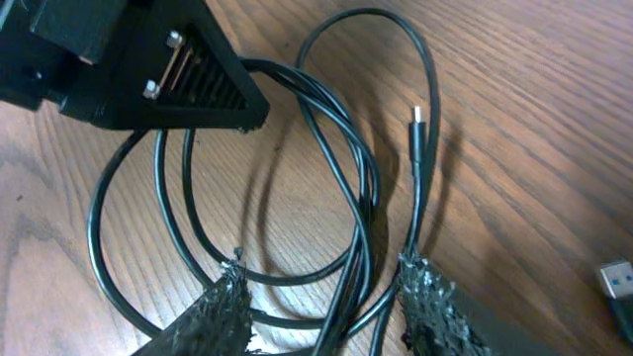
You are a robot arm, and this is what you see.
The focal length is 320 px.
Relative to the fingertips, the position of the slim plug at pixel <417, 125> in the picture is higher.
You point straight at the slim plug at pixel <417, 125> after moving 5.6 cm to the right and 2.4 cm up.
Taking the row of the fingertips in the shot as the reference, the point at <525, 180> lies above it.
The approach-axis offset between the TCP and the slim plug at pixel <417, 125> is 9.8 cm.
